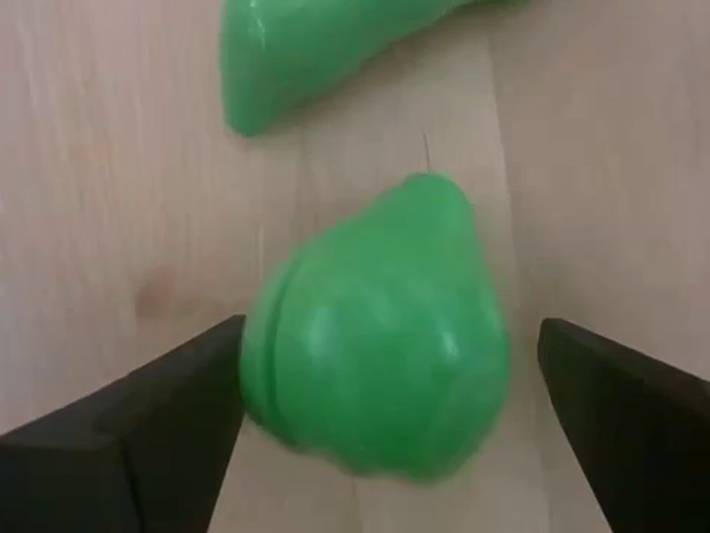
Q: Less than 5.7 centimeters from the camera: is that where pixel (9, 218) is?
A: no
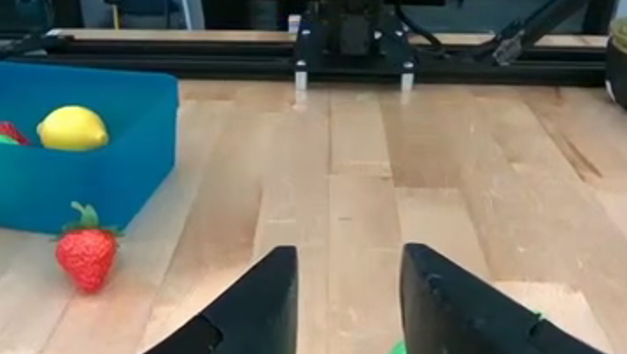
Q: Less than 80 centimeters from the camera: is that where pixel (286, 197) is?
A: yes
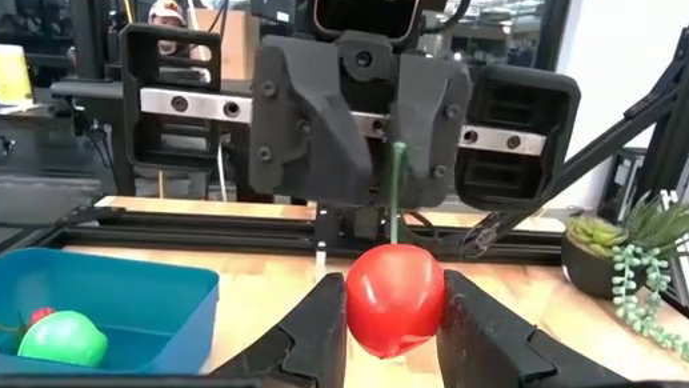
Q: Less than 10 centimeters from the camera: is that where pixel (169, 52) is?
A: no
